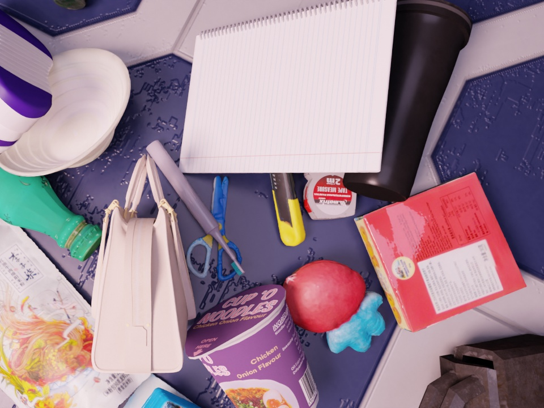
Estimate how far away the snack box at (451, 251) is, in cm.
60.6
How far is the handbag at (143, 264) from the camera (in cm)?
52.6
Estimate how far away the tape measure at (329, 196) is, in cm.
62.0
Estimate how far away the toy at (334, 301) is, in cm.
59.3
